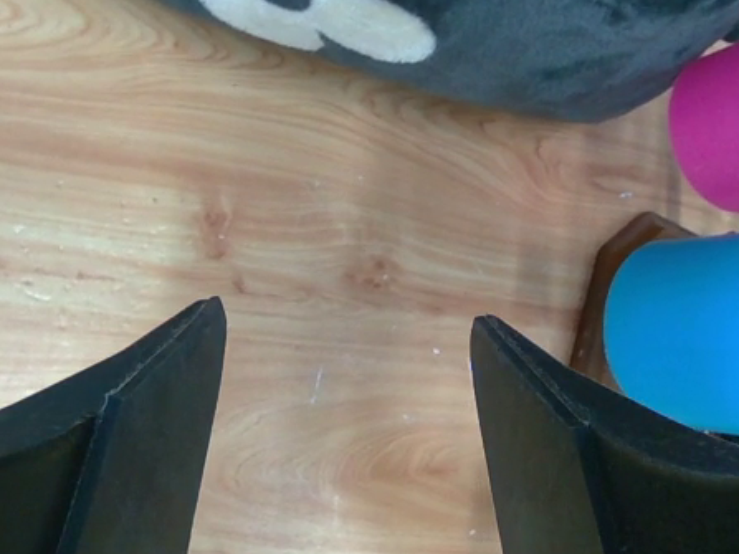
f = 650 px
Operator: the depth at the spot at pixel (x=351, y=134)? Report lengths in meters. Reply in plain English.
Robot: The range from the camera to the spot at pixel (x=351, y=134) is 0.360 m.
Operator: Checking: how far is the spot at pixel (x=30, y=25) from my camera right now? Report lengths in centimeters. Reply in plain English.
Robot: In camera coordinates, the spot at pixel (x=30, y=25) has a depth of 30.4 cm.
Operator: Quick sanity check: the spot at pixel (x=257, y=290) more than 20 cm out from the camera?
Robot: Yes.
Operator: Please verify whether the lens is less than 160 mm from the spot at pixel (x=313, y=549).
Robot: No.
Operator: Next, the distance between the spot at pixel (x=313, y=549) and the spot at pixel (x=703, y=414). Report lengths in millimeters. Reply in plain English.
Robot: The distance from the spot at pixel (x=313, y=549) to the spot at pixel (x=703, y=414) is 201 mm.
